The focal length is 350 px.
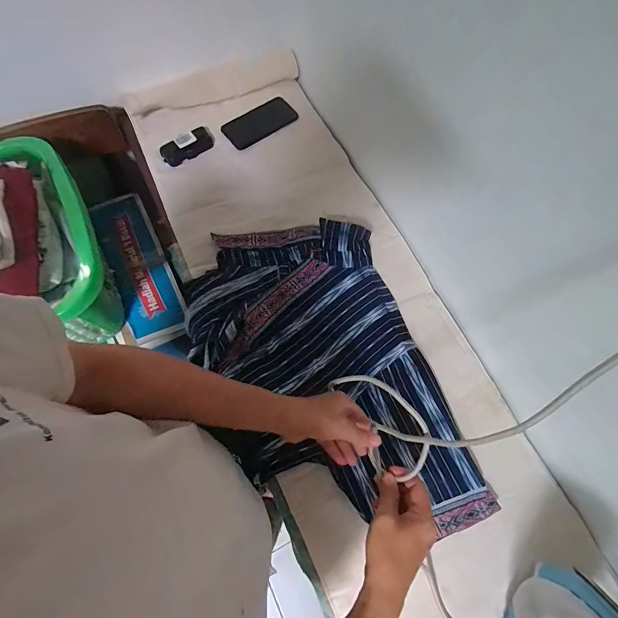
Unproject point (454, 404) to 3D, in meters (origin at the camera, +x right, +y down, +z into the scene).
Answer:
(0.256, 0.167, 0.617)

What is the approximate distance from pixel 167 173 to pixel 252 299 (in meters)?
0.334

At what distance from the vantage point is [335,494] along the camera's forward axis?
0.526m

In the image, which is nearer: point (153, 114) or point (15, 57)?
point (15, 57)

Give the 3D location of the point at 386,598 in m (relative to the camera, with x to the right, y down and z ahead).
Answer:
(0.076, 0.283, 0.344)

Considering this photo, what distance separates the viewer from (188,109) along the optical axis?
76.6 cm

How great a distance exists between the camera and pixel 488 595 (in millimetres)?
495

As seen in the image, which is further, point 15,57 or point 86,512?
point 15,57

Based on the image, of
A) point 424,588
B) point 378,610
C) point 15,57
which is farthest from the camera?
point 15,57

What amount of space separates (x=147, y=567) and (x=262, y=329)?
39.4 centimetres

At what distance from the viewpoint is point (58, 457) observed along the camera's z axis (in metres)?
0.219

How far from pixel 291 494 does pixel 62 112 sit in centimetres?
84.8

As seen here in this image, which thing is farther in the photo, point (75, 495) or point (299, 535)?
point (299, 535)

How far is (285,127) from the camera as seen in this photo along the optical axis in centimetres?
76.9

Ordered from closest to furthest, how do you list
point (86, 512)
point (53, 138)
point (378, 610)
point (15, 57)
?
point (86, 512) → point (378, 610) → point (15, 57) → point (53, 138)

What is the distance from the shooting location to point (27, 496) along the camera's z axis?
18.9 cm

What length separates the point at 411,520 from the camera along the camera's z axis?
0.389m

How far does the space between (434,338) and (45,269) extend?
26.04 inches

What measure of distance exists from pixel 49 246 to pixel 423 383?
67.7cm

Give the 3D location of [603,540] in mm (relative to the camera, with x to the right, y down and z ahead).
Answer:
(405, 318, 482)

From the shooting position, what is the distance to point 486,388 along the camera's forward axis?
0.606 m

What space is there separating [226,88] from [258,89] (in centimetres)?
7.3

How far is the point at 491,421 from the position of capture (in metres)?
0.597
